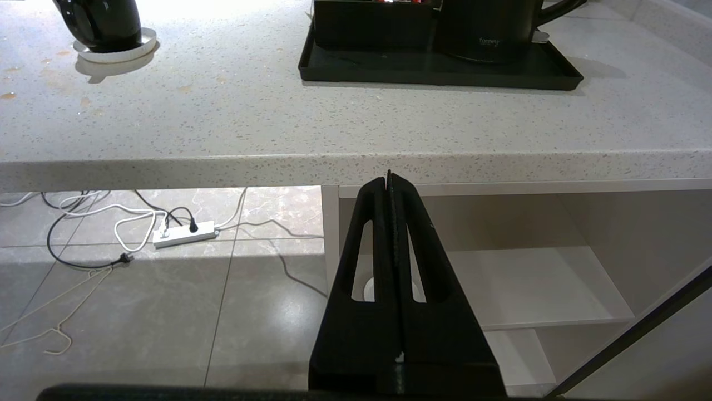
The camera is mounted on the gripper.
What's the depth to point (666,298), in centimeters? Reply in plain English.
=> It's about 62.2 cm away.
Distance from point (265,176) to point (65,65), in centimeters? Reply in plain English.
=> roughly 32.0 cm
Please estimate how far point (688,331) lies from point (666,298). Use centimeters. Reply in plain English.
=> I get 6.3 cm.
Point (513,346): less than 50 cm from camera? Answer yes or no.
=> No
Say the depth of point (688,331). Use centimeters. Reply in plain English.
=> Somewhere near 61.6 cm.
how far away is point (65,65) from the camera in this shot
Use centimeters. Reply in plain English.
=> Somewhere near 43.8 cm.
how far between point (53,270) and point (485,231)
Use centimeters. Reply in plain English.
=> They're about 141.0 cm apart.
